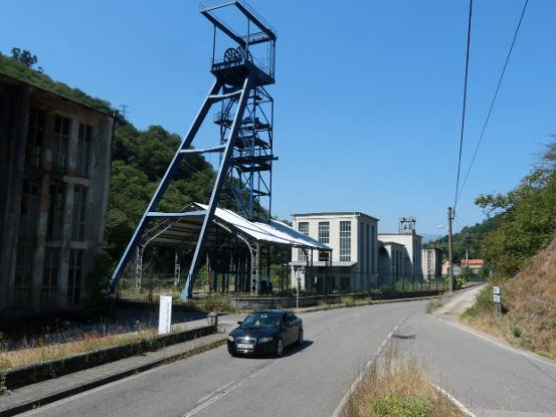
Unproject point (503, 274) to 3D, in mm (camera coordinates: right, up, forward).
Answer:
(13749, -4051, 32195)

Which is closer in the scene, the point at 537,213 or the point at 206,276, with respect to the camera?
the point at 537,213

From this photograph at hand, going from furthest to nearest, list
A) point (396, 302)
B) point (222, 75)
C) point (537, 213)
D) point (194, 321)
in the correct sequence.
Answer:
point (396, 302)
point (222, 75)
point (537, 213)
point (194, 321)

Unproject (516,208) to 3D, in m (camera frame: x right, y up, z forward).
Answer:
(16.97, 0.00, 37.54)

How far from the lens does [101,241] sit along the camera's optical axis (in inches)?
988

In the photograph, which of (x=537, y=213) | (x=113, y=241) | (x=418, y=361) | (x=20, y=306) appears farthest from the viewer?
(x=113, y=241)

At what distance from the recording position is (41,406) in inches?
383

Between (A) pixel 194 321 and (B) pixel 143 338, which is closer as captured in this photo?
(B) pixel 143 338

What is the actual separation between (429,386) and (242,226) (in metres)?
27.3

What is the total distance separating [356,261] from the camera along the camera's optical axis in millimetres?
69264

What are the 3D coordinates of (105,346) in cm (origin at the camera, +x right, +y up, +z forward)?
(-468, -373, 1446)

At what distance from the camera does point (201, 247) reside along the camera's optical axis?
33.3 meters

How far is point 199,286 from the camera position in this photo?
1960 inches

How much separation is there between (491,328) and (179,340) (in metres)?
14.4

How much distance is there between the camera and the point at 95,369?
12.9 meters

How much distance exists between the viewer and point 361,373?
40.6 feet

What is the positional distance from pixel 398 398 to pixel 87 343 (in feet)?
33.0

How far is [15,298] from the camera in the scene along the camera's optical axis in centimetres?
2103

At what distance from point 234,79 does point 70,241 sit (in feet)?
69.2

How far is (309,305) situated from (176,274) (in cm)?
1025

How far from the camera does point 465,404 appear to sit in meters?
9.14

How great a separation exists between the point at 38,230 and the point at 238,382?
14.1m

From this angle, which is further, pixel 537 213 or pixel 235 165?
pixel 235 165
